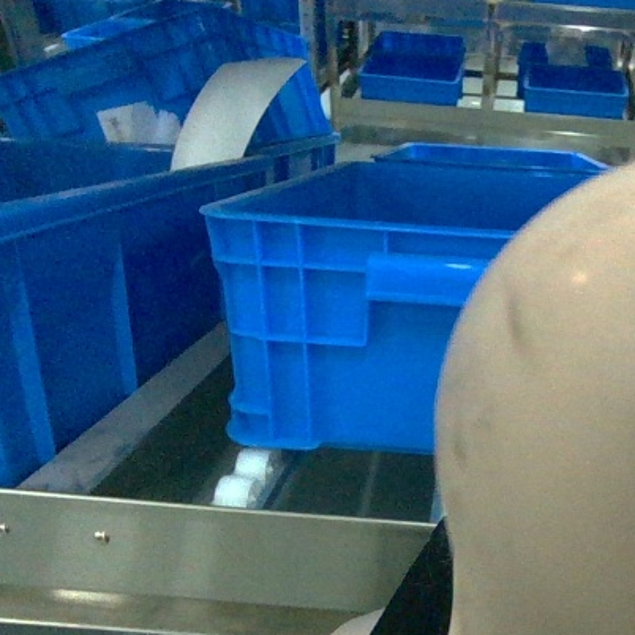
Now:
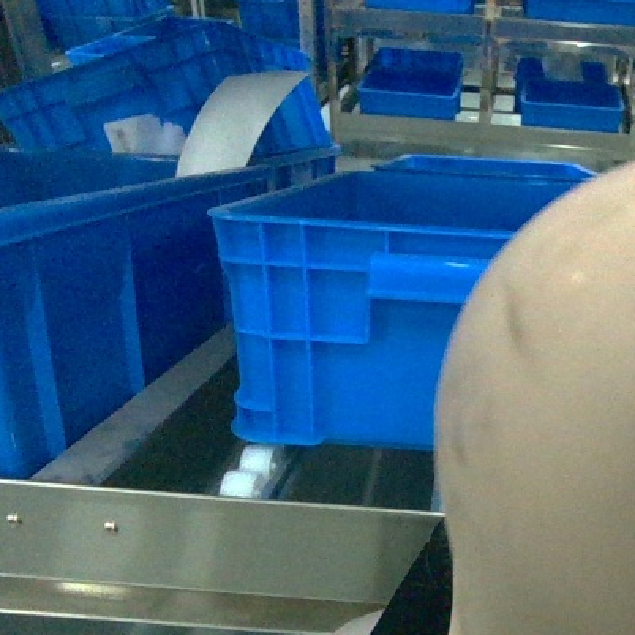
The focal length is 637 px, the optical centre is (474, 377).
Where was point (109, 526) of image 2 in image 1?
[100, 536]
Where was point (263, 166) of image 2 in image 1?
[259, 157]
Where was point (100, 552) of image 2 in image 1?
[90, 560]
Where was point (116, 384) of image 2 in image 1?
[107, 387]
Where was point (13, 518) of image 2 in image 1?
[0, 527]
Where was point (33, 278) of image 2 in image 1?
[19, 280]
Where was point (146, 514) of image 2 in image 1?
[137, 523]
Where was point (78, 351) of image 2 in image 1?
[67, 353]
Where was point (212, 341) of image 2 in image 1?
[207, 339]
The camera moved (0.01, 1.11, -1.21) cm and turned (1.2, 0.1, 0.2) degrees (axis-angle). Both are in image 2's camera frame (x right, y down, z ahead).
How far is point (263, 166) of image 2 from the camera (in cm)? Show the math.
In image 1: (259, 157)
Lens distortion: small
Corrected for the turn = (259, 157) rotated by (-1.2, -0.1, -0.2) degrees = (259, 172)
Parallax in y = 172 − 166 = 6 px, too small to triangulate
Depth by eye ≈ 71.6 cm
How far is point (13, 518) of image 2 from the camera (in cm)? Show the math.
In image 1: (0, 527)
Lens distortion: too large to triangulate
Depth by eye ≈ 36.4 cm
